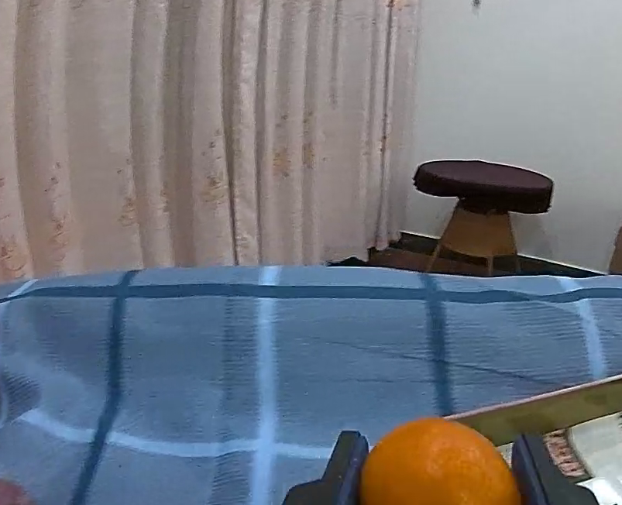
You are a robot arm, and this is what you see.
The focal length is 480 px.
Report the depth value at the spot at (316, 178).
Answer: 6.3 ft
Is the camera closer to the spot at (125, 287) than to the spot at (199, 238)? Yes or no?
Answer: Yes
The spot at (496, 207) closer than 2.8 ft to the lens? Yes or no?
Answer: No
